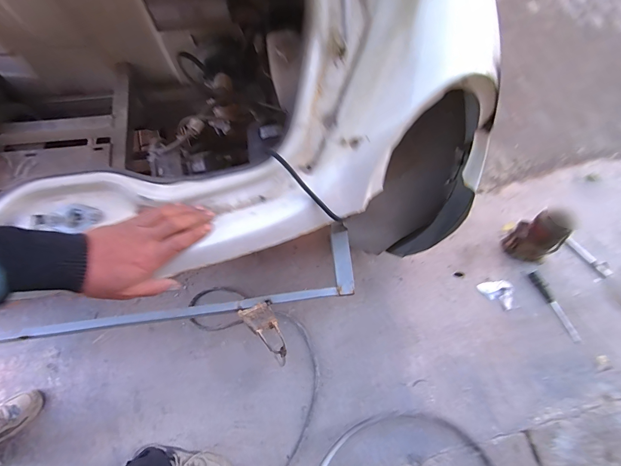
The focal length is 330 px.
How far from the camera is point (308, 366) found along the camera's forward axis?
1.045m

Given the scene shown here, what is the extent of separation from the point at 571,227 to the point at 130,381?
1.484 meters

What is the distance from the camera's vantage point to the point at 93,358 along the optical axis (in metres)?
1.082

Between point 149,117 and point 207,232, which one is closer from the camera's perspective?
point 207,232

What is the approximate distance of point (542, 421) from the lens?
0.945m

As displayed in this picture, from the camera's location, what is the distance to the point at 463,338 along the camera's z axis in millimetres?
1078

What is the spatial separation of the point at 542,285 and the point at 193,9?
1362mm

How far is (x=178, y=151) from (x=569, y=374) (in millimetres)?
1291

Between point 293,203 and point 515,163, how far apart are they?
4.381ft

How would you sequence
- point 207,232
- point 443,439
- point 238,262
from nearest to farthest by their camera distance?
point 207,232
point 443,439
point 238,262

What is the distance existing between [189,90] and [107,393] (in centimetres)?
98.8

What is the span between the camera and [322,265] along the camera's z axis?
4.022 feet

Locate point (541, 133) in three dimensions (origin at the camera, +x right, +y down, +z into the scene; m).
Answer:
(1.125, -0.487, 1.594)

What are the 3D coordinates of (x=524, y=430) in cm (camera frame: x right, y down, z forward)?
(61.6, 57.1, 94.3)

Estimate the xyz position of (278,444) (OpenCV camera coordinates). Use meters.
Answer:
(-0.093, 0.607, 0.936)

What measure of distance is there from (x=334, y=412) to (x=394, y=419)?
0.174 meters

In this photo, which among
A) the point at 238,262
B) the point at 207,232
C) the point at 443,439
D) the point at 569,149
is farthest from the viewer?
the point at 569,149

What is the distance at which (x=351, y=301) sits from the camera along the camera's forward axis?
1138mm

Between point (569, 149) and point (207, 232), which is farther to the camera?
point (569, 149)

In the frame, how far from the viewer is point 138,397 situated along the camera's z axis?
1023 millimetres

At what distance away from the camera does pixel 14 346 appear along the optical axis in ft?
3.696

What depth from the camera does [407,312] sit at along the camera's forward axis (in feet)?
3.679
